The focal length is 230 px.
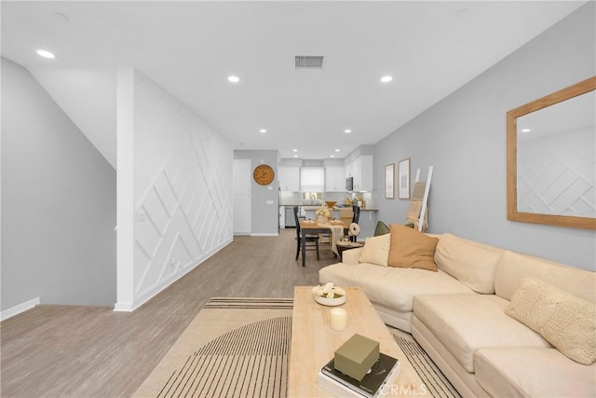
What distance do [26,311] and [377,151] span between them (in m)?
6.81

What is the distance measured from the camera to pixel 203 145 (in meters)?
4.51

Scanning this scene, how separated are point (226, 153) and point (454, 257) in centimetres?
517

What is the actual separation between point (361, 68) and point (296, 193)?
6993 mm

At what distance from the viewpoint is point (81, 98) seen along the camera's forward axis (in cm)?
295

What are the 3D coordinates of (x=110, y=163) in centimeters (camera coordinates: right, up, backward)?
(-306, 58, -380)

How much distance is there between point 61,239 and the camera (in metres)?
3.03

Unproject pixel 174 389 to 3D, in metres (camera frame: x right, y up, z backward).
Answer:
(-0.80, -1.24, -1.52)

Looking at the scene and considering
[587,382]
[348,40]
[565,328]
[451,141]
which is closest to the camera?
[587,382]

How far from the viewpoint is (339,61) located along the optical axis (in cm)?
242

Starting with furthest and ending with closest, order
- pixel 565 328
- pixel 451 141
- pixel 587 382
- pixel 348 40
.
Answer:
1. pixel 451 141
2. pixel 348 40
3. pixel 565 328
4. pixel 587 382

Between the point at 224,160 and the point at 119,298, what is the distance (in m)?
3.75

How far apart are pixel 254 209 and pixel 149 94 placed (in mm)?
4579

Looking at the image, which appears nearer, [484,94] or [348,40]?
[348,40]

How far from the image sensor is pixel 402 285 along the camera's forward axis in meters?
2.16

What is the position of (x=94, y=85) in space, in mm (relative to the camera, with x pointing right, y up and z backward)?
(-2527, 1411, -2895)

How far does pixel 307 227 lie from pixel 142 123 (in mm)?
2848

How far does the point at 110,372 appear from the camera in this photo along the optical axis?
1692 millimetres

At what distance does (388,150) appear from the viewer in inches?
216

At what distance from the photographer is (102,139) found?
3443 millimetres

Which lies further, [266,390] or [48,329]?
[48,329]

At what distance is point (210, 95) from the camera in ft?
10.9
